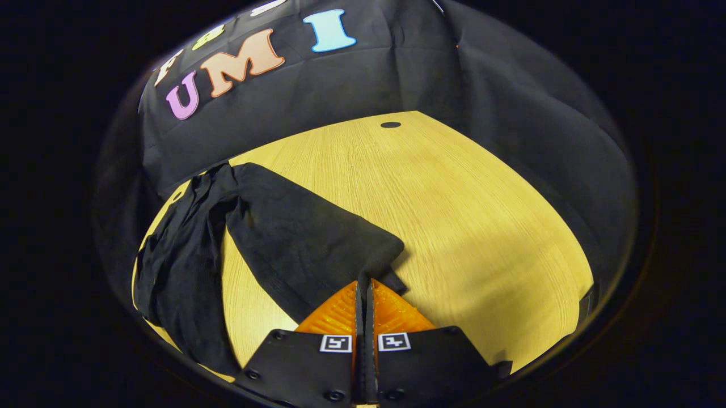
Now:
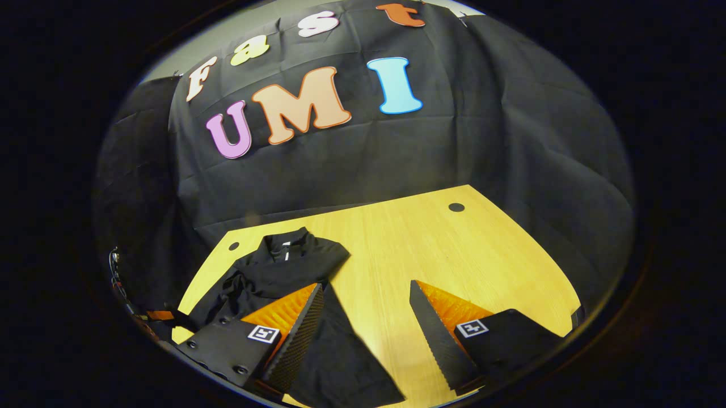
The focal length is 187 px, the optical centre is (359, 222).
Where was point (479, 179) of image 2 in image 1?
[431, 107]
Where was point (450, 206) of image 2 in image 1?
[384, 125]
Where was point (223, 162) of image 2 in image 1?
[178, 125]
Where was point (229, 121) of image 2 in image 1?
[183, 89]
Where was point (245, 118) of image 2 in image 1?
[195, 83]
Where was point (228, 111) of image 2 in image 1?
[182, 82]
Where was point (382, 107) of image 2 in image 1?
[314, 48]
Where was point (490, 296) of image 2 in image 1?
[402, 203]
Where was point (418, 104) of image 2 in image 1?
[352, 40]
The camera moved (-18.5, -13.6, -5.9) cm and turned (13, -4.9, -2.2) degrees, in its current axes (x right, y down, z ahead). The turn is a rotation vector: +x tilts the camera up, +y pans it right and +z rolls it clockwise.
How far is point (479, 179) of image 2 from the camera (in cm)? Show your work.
In image 1: (431, 107)
Lens distortion: too large to triangulate
Depth by eye ≈ 69.1 cm
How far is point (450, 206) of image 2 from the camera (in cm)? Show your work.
In image 1: (384, 125)
Lens distortion: too large to triangulate
Depth by eye ≈ 56.3 cm
